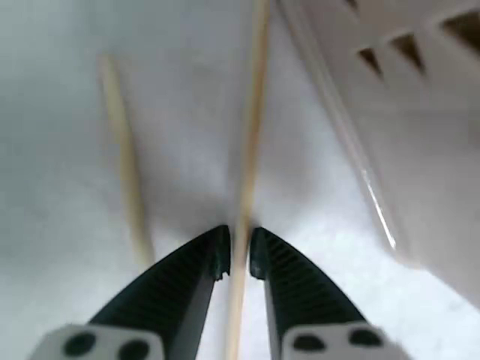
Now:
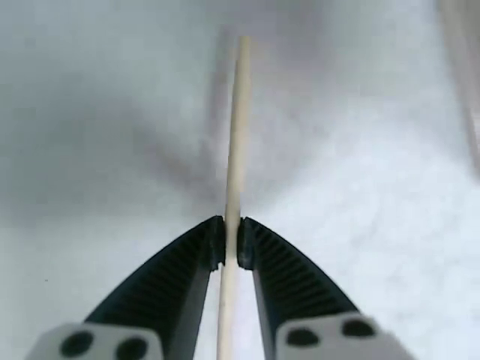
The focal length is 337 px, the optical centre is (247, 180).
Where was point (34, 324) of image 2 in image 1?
out of view
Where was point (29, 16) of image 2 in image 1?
out of view
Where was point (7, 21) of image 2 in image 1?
out of view
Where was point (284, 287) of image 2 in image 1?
on the gripper
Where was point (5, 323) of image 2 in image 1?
out of view
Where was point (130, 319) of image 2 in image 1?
on the gripper
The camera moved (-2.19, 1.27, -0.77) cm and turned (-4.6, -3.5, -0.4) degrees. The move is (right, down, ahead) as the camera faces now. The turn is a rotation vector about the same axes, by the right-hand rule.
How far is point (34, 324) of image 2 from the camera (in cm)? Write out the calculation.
In image 1: out of view, so can't triangulate
Estimated depth: about 17.7 cm
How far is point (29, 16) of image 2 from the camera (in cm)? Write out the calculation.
In image 1: out of view, so can't triangulate
Estimated depth: about 13.5 cm
